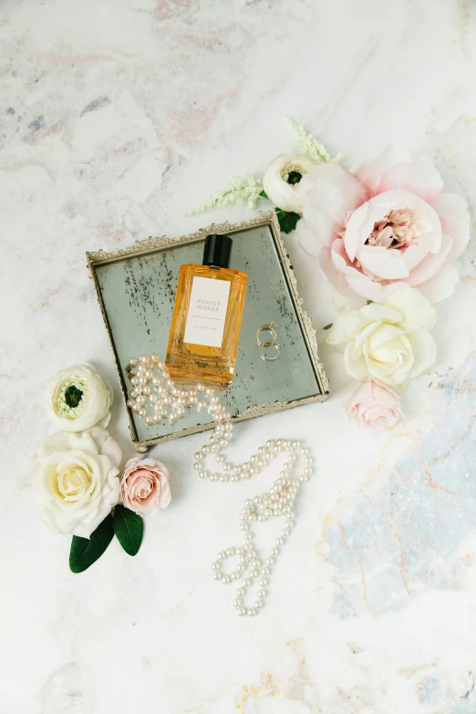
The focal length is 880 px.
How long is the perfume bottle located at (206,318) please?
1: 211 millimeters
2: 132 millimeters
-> 2: 132 millimeters
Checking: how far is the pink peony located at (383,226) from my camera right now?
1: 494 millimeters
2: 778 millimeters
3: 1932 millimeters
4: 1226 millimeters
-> 2: 778 millimeters
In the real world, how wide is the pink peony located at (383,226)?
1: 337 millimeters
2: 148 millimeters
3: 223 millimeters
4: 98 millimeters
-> 2: 148 millimeters
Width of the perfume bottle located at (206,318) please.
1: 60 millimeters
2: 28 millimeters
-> 1: 60 millimeters
